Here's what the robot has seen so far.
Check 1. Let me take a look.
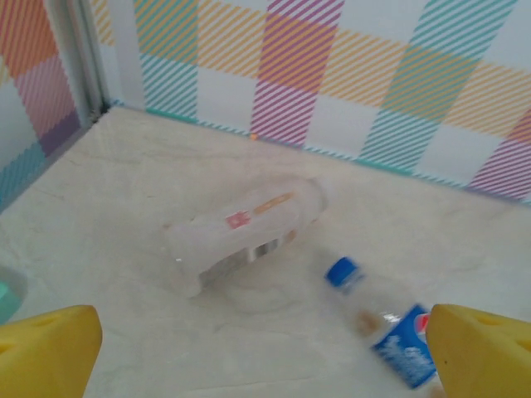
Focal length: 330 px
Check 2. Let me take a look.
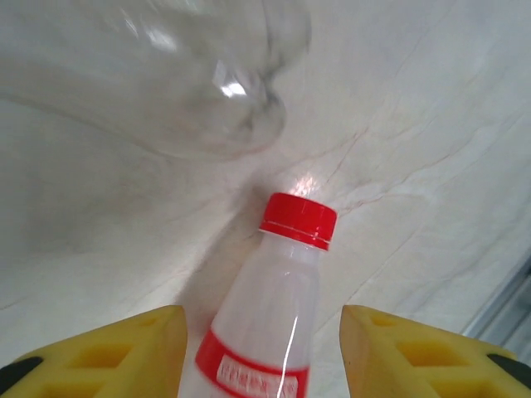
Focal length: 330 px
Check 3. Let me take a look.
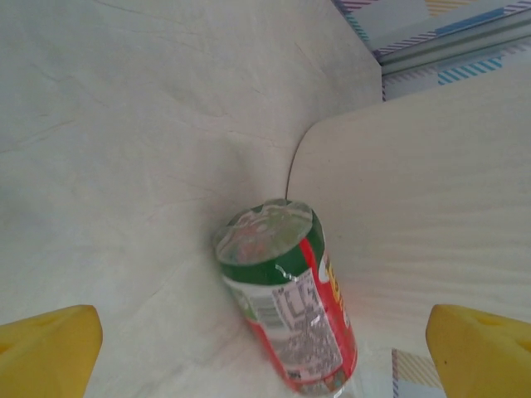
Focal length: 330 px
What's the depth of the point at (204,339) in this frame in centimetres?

18.8 centimetres

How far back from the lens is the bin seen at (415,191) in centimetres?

20.4 centimetres

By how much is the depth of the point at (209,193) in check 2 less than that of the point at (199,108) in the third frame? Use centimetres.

5.5 centimetres

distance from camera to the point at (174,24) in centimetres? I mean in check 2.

12.3 centimetres

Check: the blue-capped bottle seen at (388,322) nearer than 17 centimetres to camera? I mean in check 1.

no

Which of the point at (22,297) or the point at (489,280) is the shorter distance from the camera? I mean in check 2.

the point at (22,297)

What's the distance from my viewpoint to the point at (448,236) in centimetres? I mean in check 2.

20.0 centimetres

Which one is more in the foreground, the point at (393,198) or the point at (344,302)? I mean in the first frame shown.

the point at (344,302)

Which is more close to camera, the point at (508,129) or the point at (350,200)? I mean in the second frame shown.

the point at (350,200)

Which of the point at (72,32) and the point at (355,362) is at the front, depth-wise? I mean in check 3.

the point at (72,32)

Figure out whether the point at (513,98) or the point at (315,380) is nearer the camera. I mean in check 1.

the point at (315,380)

